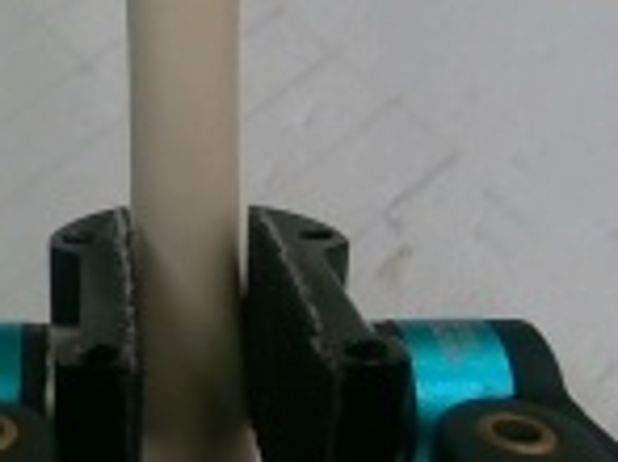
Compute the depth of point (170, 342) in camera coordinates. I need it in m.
0.098 m
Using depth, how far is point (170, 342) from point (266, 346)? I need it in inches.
0.4 in
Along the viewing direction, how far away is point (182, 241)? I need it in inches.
3.8 in
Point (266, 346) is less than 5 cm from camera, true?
no
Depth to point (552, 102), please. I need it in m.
0.230 m
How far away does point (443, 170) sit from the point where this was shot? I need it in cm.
21.8 cm
